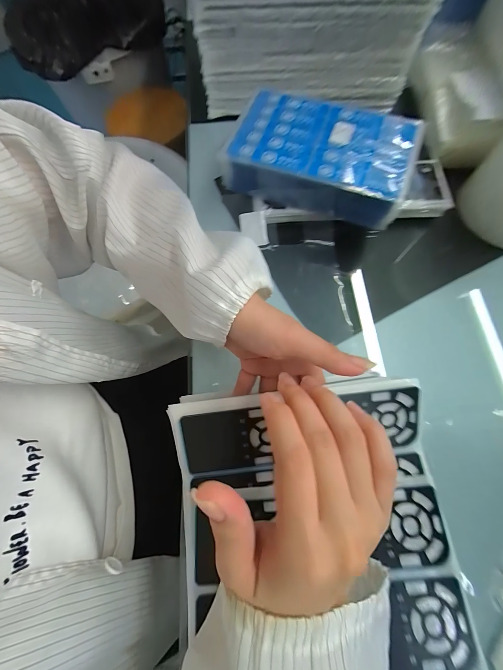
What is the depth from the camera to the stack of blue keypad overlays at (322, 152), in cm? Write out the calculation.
Edge pixels: (232, 135), (411, 180)
Physical size across the line of sight ≈ 21.4 cm
Size in the image = sqrt((411 - 232)^2 + (180 - 135)^2) = 185 px
Focal length ≈ 250 px
Depth = focal length * physical size / size in the image = 250 * 21.4 / 185 = 28.9 cm
